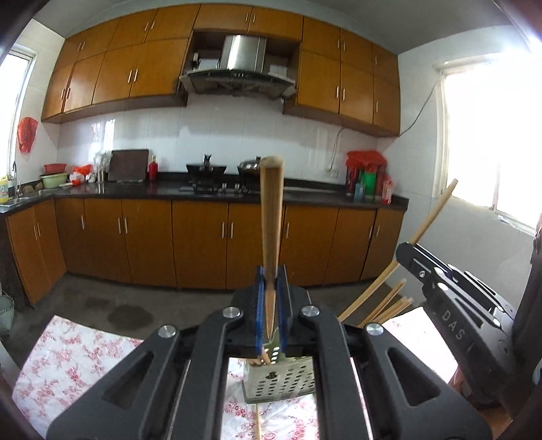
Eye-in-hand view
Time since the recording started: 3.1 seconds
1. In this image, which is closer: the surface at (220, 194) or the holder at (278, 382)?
The holder at (278, 382).
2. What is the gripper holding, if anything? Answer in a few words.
A long wooden stick-like object
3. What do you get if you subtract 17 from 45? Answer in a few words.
28
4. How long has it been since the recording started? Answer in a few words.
3.1 seconds
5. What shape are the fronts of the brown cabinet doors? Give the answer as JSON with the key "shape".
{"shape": "rectangle"}
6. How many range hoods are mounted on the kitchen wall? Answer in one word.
One
